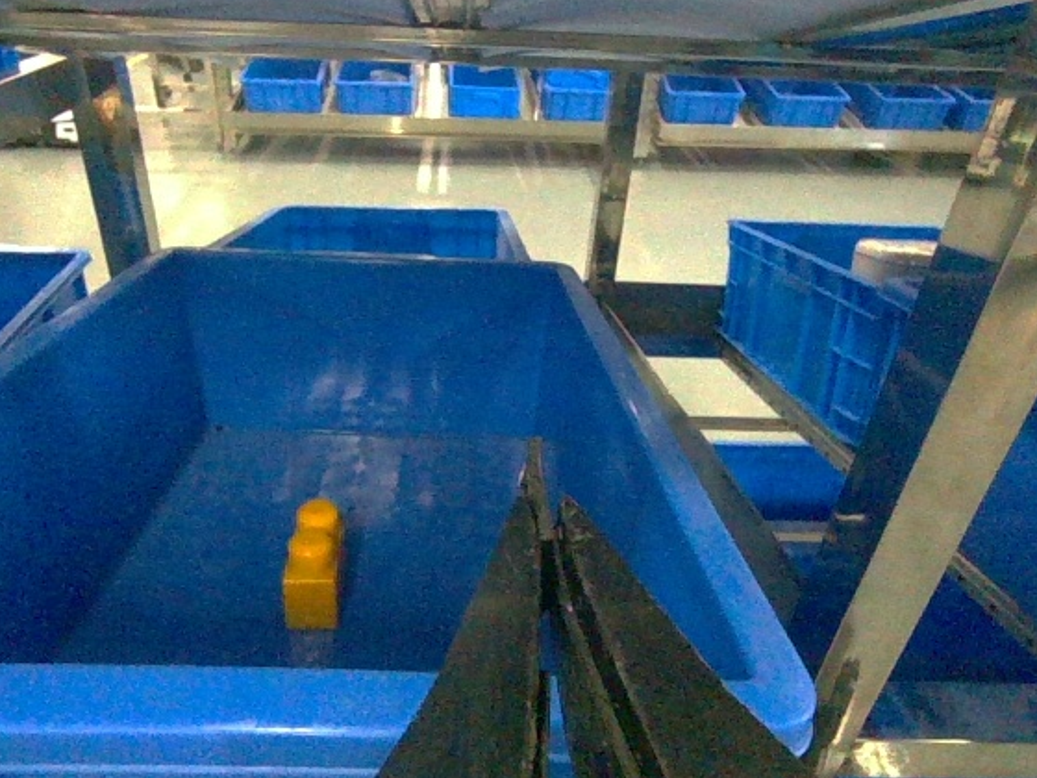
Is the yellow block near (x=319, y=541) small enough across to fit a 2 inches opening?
yes

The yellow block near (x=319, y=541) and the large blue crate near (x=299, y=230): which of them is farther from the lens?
the large blue crate

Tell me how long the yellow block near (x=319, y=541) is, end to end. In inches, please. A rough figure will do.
3 inches

